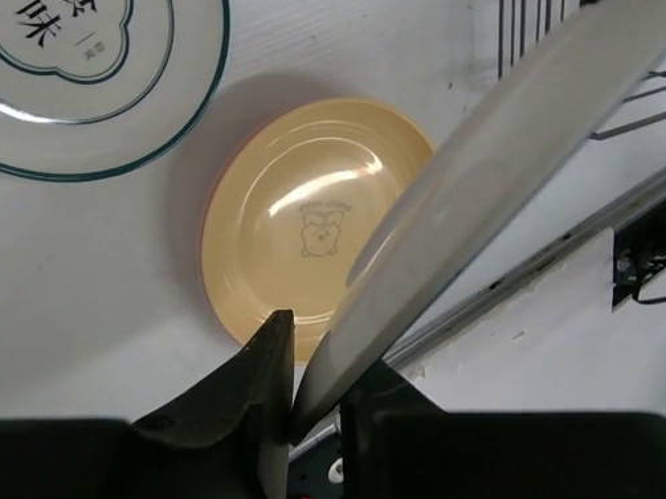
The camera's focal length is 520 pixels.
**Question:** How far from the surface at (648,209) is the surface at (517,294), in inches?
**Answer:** Around 9 in

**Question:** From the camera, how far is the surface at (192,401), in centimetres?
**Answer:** Around 8 cm

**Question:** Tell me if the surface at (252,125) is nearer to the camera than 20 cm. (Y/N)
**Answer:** N

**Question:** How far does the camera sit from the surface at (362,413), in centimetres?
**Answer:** Around 8 cm

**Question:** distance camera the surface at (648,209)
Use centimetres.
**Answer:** Around 64 cm

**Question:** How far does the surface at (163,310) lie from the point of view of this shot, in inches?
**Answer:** Around 14 in

